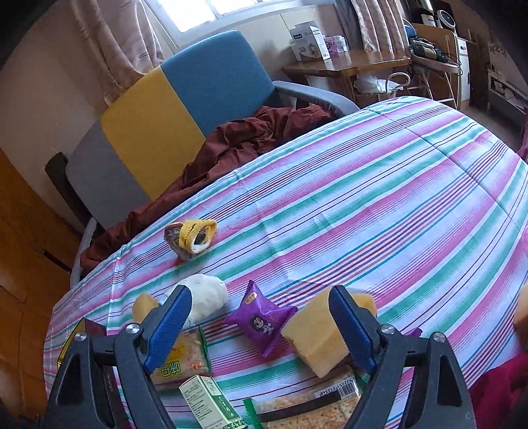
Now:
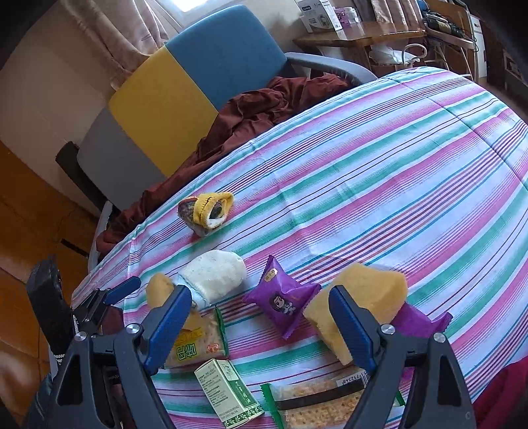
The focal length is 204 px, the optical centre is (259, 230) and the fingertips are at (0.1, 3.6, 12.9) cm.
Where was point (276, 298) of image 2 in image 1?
[255, 319]
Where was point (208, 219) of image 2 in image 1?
[192, 245]
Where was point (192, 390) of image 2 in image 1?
[176, 406]
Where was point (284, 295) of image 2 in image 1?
[264, 316]
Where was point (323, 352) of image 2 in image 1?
[301, 369]
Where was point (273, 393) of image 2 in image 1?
[255, 407]
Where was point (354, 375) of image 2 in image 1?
[330, 387]
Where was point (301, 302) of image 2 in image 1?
[279, 323]
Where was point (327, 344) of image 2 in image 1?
[304, 360]
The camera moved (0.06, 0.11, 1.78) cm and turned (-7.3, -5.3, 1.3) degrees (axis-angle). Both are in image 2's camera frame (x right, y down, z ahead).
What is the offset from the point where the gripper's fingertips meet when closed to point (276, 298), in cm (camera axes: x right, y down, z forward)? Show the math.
Match in image 1: (255, 319)
Lens distortion: small
Corrected for the turn = (255, 319) rotated by (7.3, 5.3, -1.3) degrees = (275, 290)
Parallax in y = 290 - 298 = -8 px, too small to triangulate
Estimated depth ~ 17.3 cm
Right of the camera ~ 1.5 cm
Down from the camera ~ 6.1 cm
From the fingertips = (right, down, depth) - fingertips = (1.5, 6.1, 17.3) - (0.1, 3.6, 12.9) = (1.4, 2.5, 4.4) cm
Between the fingers? no
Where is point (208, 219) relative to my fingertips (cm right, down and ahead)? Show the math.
Match in image 1: (192, 245)
Lens distortion: small
Corrected for the turn = (192, 245) rotated by (7.3, 5.3, -1.3) degrees = (213, 220)
Parallax in x = 213 - 208 = 5 px, too small to triangulate
Estimated depth ~ 26.6 cm
Right of the camera ~ -6.9 cm
Down from the camera ~ -1.4 cm
From the fingertips = (right, down, depth) - fingertips = (-6.9, -1.4, 26.6) - (0.1, 3.6, 12.9) = (-7.0, -5.0, 13.7) cm
Between the fingers? no
